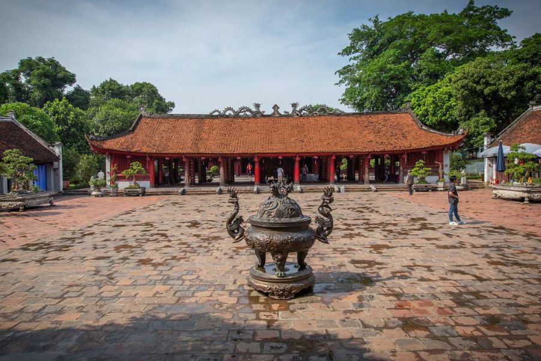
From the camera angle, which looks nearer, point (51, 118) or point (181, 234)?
point (181, 234)

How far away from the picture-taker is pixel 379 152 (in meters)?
24.2

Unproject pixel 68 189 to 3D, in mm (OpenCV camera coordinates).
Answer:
(-14955, 691, 24734)

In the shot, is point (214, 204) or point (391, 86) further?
point (391, 86)

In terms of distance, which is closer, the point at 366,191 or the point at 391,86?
the point at 366,191

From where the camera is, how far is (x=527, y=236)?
8.46m

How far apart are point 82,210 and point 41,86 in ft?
126

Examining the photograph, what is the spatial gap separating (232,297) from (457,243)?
580 centimetres

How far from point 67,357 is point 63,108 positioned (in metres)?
36.8

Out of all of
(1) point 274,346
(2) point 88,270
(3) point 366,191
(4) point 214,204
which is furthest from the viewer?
(3) point 366,191

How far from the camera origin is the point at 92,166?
91.4 ft

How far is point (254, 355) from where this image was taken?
11.2ft

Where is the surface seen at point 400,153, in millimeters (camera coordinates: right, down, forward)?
(9703, -2004, 24984)

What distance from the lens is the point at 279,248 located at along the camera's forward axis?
482cm

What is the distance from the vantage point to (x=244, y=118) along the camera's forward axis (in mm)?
28781

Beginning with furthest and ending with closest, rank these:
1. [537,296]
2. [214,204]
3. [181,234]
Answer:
[214,204] > [181,234] > [537,296]

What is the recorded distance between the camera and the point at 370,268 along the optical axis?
20.3ft

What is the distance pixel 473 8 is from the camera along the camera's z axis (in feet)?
117

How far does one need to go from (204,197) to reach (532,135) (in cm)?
2276

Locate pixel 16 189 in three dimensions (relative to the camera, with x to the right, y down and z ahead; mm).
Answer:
(-12028, 413, 15797)

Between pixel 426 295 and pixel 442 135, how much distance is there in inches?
893

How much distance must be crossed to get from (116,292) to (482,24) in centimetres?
4207

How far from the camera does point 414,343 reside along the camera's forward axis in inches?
142
